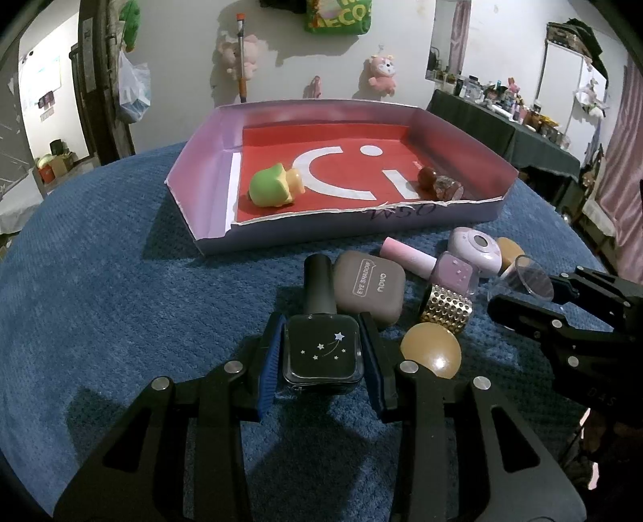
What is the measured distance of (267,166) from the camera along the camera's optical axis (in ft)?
0.928

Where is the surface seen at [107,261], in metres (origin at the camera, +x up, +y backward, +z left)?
(-0.004, -0.166, 0.196)

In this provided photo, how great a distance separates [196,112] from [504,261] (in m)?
1.429

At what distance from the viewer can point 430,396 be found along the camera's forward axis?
6.1 cm

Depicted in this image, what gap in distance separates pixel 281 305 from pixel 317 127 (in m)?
0.273

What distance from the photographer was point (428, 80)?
3.792 feet

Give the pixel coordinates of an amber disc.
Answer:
(431, 350)

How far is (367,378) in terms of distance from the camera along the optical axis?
9.0 centimetres

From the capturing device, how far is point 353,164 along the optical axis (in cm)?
29.7

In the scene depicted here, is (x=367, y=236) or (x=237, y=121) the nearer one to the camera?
(x=367, y=236)

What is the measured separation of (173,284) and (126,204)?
0.165 meters

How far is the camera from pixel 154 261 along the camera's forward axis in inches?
6.74

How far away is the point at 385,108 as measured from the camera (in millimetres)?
326

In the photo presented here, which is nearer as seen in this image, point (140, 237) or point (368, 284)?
point (368, 284)

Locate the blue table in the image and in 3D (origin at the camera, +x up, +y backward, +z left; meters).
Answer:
[120, 281], at (-0.020, -0.153, 0.162)

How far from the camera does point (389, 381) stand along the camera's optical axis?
0.235 ft

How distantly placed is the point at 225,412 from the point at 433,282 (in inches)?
5.77

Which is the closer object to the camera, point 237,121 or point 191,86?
point 237,121

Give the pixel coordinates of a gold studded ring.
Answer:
[446,309]

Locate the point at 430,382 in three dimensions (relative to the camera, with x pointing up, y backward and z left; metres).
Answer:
(-0.041, -0.067, -0.036)

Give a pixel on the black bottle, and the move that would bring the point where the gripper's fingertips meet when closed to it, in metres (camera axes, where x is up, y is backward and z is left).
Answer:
(321,345), offset (-0.003, 0.029, -0.001)
